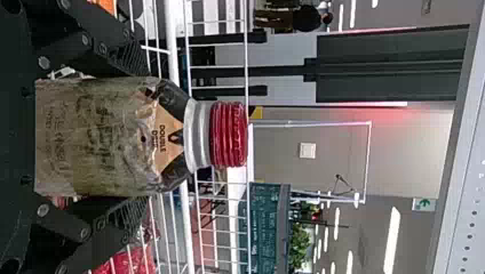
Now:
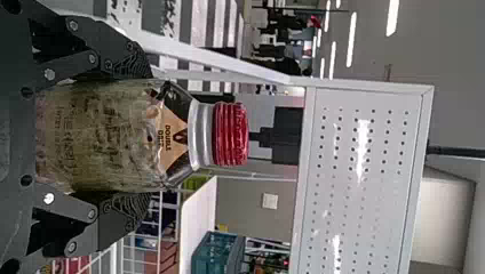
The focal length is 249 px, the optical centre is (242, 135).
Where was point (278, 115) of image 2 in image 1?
[320, 45]
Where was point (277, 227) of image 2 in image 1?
[317, 176]
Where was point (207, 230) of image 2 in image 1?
[249, 181]
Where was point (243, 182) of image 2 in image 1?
[279, 131]
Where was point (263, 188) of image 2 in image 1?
[300, 137]
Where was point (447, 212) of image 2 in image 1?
out of view
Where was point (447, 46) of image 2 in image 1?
out of view
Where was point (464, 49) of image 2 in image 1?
out of view
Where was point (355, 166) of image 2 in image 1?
out of view
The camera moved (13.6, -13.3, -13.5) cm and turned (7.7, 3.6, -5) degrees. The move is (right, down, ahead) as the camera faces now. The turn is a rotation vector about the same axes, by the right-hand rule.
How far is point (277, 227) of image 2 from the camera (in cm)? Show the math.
In image 1: (317, 176)
Lens distortion: small
Corrected for the turn = (317, 176) rotated by (-7.7, -3.6, 5) degrees = (297, 216)
Parallax in x = 297 - 277 = 20 px
Pixels from centre = 297 - 242 = 55 px
Depth = (focal length * move right - pixels from centre * move ahead) / parallax = (249 * 13.6 - 55 * (-13.5)) / 20 = (3386.4 - (-742.5)) / 20 = 4128.9 / 20 = 206.4 cm
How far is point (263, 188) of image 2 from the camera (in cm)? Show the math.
In image 1: (300, 137)
Lens distortion: small
Corrected for the turn = (300, 137) rotated by (-7.7, -3.6, 5) degrees = (282, 175)
Parallax in x = 282 - 263 = 19 px
Pixels from centre = 282 - 242 = 40 px
Depth = (focal length * move right - pixels from centre * move ahead) / parallax = (249 * 13.6 - 40 * (-13.5)) / 19 = (3386.4 - (-540)) / 19 = 3926.4 / 19 = 206.7 cm
